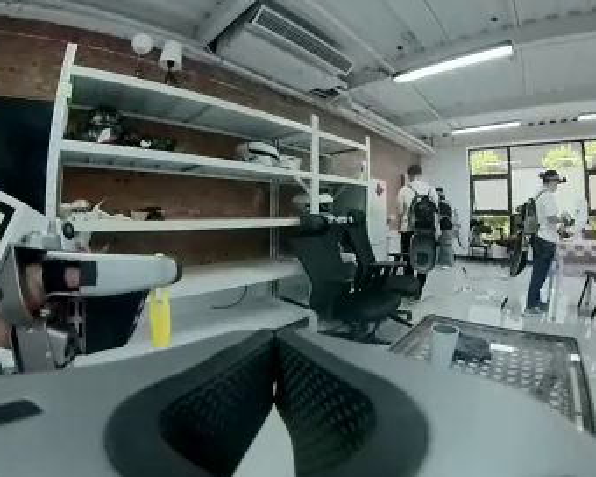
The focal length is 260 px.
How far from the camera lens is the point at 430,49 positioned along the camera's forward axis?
92.53 inches

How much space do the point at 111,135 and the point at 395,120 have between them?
4907 mm

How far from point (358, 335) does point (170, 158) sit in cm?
183.9

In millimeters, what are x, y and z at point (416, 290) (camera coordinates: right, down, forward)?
(1027, 464, 2223)

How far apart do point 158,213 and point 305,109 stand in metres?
2.371

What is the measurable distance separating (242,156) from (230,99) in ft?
2.487

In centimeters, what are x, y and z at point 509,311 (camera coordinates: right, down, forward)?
(243.0, 90.0, 262.8)

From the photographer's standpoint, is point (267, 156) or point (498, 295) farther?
point (498, 295)

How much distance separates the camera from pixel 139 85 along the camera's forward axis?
124.2 centimetres

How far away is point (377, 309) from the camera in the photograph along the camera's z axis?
1739 millimetres

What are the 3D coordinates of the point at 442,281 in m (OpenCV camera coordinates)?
(2.351, 0.739, 4.075)

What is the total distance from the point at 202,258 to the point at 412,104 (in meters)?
4.106

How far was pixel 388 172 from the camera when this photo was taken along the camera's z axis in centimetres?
493.0

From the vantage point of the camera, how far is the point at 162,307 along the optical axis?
0.206m

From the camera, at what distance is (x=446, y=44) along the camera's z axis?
7.280ft

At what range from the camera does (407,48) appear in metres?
2.391

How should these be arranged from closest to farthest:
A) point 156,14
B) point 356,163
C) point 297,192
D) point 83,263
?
point 83,263 → point 156,14 → point 297,192 → point 356,163

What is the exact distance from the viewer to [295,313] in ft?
8.077

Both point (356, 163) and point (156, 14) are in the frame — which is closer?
point (156, 14)

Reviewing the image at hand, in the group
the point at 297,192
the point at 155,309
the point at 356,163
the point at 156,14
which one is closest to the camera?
the point at 155,309

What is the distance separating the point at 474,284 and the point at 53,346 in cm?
467.2

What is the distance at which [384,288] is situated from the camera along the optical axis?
2.230 meters

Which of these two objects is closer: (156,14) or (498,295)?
(156,14)
